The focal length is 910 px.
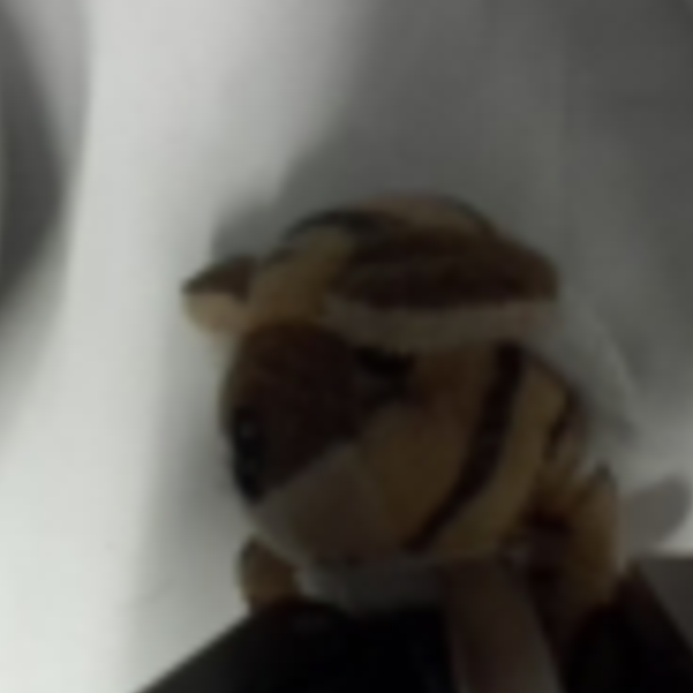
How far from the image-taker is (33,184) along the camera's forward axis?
181 millimetres

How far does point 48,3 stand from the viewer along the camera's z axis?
17.1 centimetres

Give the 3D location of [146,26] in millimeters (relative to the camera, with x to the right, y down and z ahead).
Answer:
(-37, -59, 173)

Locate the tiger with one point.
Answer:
[395,410]

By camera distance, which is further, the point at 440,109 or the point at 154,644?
the point at 154,644

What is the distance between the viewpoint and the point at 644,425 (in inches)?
7.74

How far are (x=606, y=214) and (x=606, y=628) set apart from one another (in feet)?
0.304

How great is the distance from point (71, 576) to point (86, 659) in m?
0.023

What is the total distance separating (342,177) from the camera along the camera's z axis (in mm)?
181

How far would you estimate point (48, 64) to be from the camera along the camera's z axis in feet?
0.572

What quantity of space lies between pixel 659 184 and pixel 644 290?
0.021 m

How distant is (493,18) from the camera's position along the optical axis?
0.173 meters

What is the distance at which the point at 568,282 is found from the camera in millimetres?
187

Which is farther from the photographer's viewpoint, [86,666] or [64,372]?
[86,666]

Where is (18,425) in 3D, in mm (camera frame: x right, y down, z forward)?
(-71, 17, 196)

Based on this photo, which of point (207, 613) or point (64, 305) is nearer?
point (64, 305)

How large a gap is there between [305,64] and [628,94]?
61 mm

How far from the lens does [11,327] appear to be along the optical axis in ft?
0.621
